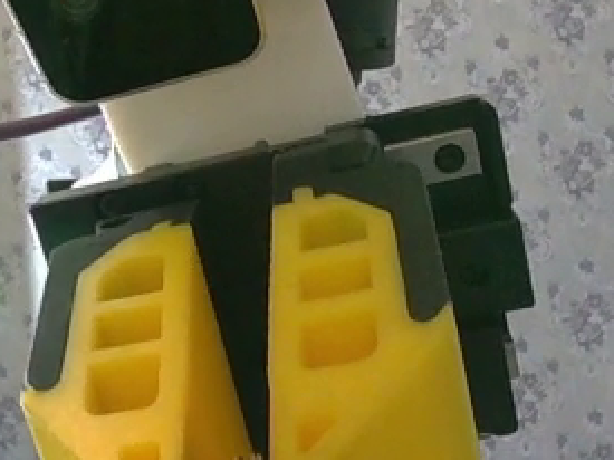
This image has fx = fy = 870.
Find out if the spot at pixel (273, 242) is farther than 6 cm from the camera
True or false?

true

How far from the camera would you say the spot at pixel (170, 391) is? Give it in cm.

12.2

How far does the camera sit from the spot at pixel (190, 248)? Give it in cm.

15.1

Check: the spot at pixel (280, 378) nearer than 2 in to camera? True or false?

false

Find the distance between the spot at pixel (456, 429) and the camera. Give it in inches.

4.7

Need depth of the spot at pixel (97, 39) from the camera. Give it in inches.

6.1

